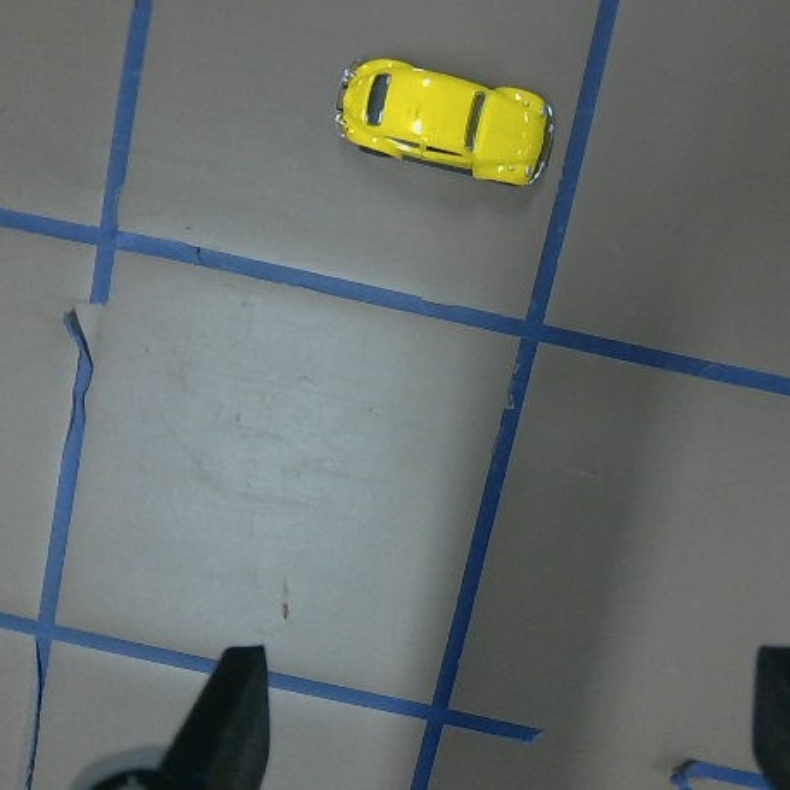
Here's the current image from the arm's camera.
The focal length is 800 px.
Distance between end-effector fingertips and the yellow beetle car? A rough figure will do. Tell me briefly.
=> Estimated at 0.31 m.
